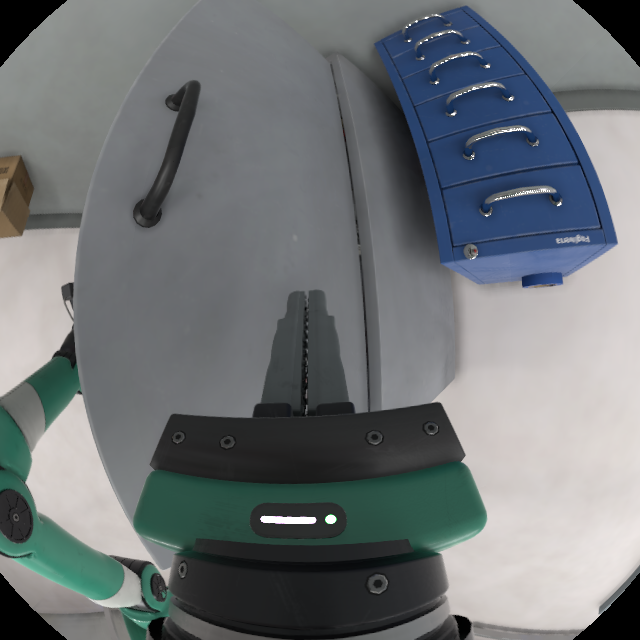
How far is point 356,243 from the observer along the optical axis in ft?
1.19

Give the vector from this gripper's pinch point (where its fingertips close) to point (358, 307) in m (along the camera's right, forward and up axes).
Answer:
(0.064, 0.186, 0.006)

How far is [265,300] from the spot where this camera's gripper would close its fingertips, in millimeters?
56

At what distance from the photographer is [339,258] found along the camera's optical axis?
316mm

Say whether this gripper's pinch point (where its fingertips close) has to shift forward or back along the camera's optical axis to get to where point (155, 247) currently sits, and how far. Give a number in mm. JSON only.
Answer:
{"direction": "back", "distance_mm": 40}

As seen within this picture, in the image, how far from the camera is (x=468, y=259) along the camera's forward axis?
29.4cm

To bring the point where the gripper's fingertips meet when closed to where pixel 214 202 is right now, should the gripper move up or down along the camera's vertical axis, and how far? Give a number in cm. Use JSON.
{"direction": "up", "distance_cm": 7.9}

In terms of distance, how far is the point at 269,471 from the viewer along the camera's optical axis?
4.8cm

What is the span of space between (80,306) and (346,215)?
1.116ft

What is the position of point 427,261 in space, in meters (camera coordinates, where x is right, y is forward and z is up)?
(0.248, 0.519, 0.135)

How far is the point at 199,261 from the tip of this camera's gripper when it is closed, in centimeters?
8.3

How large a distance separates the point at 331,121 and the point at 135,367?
45.4 centimetres

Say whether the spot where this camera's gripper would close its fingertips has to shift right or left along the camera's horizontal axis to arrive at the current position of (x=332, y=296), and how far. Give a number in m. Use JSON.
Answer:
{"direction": "right", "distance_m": 0.024}

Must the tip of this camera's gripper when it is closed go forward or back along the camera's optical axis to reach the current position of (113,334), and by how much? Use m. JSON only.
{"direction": "back", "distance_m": 0.062}

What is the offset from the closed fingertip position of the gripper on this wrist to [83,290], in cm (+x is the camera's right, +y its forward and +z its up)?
(-12.2, -7.8, 0.4)

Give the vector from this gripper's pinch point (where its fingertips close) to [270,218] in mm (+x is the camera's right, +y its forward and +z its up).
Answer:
(-38, 48, 83)

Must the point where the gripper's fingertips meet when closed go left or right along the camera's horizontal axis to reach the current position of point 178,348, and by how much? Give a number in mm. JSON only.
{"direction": "left", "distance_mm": 84}

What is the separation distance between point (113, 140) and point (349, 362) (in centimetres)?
34.2

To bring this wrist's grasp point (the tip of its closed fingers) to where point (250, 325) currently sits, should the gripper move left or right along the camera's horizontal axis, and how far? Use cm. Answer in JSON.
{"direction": "left", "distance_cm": 4.8}

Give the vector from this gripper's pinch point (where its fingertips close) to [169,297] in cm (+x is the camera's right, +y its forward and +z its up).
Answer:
(-8.8, -3.0, 0.2)
